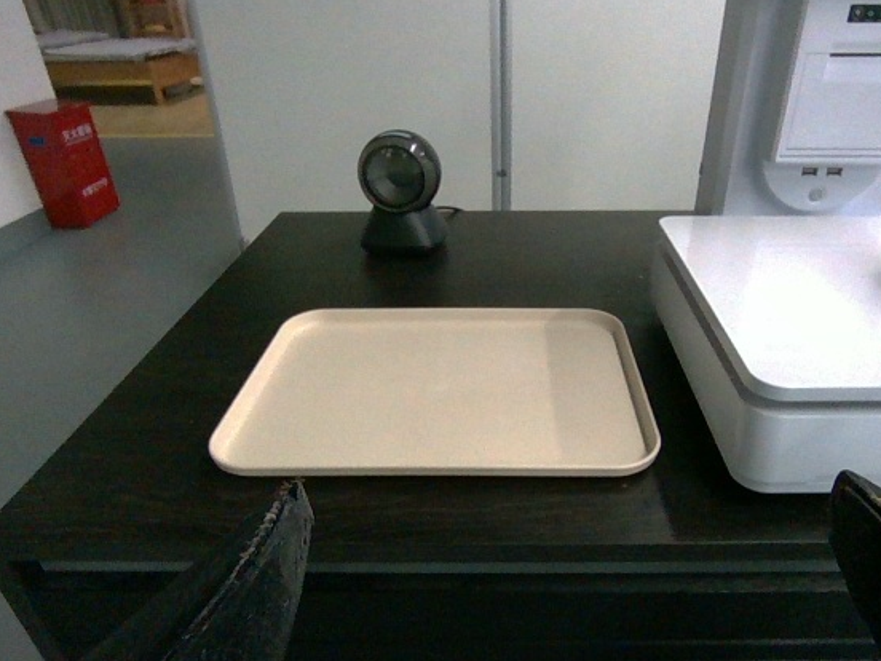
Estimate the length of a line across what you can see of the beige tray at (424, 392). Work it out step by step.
True size ≈ 30.3 cm
Endpoints: (238, 392), (645, 392)
Apparent size = 645 - 238 = 407 px
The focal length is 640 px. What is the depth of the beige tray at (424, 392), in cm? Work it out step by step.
Depth = focal length * true size / apparent size = 640 * 30.3 / 407 = 47.6 cm
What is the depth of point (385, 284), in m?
0.665
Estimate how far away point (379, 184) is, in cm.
70.9
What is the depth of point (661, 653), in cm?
39.8
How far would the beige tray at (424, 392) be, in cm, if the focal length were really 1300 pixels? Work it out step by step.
Depth = focal length * true size / apparent size = 1300 * 30.3 / 407 = 96.8 cm
